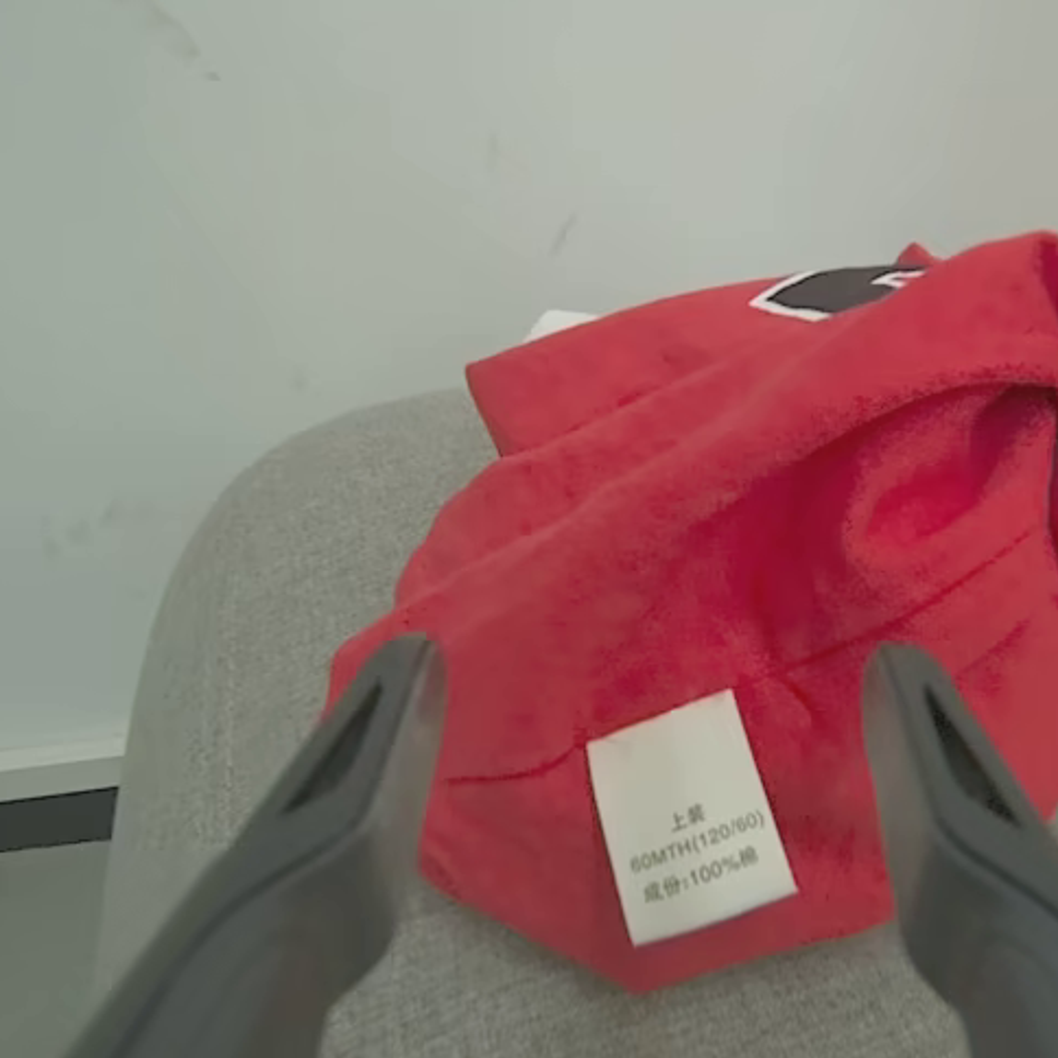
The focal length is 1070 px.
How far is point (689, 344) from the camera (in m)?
0.214
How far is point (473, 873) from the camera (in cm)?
18.0
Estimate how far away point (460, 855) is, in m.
0.179
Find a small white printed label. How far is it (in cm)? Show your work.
Location: (696, 849)
Edge pixels: (651, 718), (715, 921)
Span in the image = √((715 − 651)² + (921 − 718)²) = 213 px
True span ≈ 3.1 cm
Depth = focal length × true span / span in the image = 1070 × 3.1 / 213 = 15.6 cm
